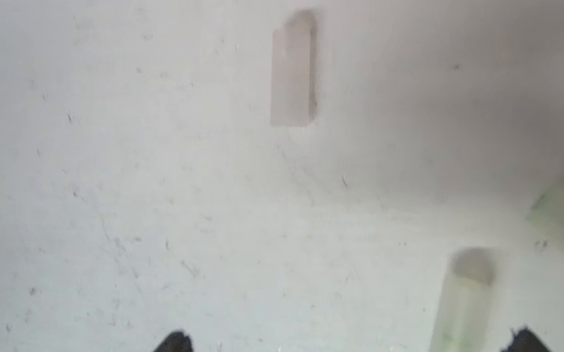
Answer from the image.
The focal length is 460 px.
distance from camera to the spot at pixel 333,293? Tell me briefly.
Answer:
The camera is 18 cm from the spot at pixel 333,293.
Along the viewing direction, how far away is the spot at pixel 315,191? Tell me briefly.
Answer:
The camera is 18 cm from the spot at pixel 315,191.
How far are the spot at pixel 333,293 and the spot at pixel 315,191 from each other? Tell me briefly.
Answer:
The distance is about 4 cm.
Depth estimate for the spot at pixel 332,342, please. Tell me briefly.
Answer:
The depth is 18 cm.
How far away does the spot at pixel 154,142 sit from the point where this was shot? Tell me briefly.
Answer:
Estimated at 22 cm.
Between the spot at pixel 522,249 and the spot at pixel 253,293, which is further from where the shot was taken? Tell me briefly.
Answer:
That's the spot at pixel 253,293.
